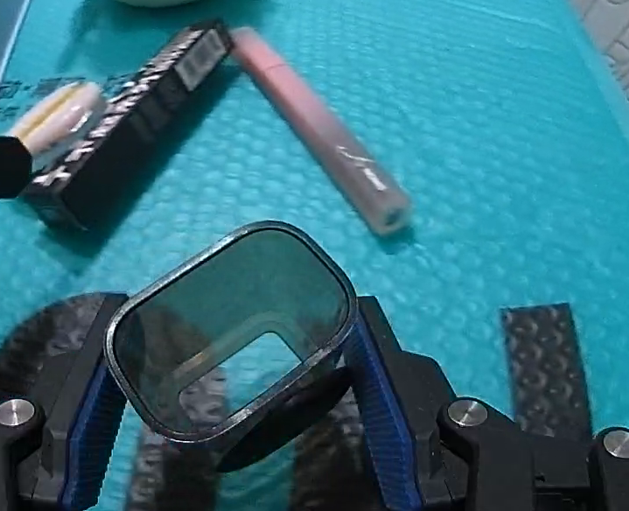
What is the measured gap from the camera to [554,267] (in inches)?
6.66

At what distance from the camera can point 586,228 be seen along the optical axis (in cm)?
17.7

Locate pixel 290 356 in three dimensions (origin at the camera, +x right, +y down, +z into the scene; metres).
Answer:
(-0.006, 0.029, 0.154)

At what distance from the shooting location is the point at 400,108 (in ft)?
0.717

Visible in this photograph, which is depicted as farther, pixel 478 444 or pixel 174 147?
pixel 174 147

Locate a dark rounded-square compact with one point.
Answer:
[232,346]

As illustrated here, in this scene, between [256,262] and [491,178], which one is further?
[491,178]

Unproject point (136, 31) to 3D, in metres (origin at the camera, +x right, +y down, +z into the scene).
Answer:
(-0.097, -0.122, 0.265)

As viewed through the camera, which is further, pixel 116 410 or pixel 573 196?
pixel 573 196

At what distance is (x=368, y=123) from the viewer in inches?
8.42

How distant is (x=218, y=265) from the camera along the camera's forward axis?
11.0 cm

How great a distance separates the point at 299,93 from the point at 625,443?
17.5 centimetres

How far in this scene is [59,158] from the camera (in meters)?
0.176

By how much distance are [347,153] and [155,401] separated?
11.6cm

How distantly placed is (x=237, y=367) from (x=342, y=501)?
4.9 cm

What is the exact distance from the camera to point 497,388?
5.80 inches

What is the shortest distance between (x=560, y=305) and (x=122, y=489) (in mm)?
140

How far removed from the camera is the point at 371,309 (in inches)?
4.52
